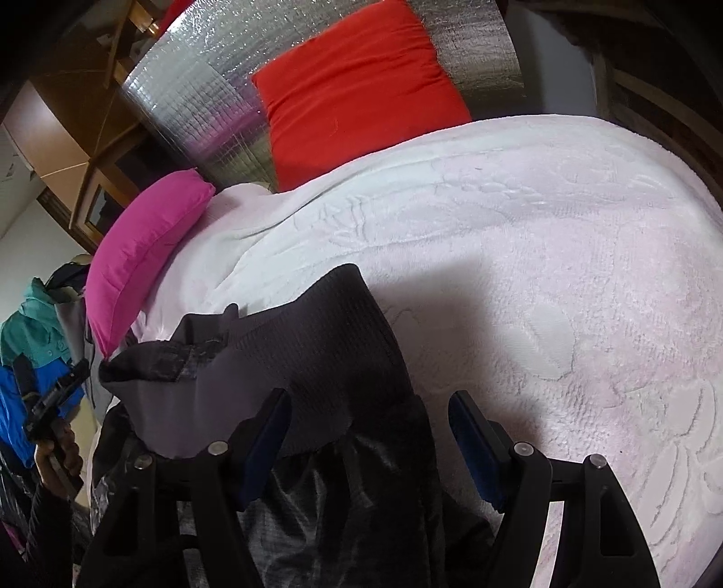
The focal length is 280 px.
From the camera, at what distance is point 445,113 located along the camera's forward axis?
36.0 cm

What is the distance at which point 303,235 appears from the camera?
1.044 feet

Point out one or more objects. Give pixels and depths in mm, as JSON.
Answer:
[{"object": "pale embossed bedspread", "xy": [565, 272], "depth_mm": 144}, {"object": "dark jacket", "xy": [316, 362], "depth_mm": 134}]

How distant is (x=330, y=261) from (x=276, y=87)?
525 mm

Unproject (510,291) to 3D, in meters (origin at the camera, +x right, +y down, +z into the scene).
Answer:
(0.091, -0.017, 0.159)

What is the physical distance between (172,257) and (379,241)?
402 millimetres

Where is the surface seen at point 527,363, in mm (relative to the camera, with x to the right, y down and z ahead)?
(88, 25, 133)

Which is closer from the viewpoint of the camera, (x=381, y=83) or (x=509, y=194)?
(x=509, y=194)

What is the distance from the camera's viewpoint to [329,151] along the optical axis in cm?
43.0

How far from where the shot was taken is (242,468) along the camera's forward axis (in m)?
0.067

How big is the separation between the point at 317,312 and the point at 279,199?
37.1 centimetres

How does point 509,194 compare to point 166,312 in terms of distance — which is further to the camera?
point 166,312

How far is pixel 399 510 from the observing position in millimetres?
94

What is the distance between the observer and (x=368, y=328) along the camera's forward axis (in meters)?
0.136

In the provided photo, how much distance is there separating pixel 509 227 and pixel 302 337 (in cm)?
16.7

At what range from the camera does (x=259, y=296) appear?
0.291 m

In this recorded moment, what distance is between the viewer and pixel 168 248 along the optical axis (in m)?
0.374

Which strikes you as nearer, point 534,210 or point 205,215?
point 534,210
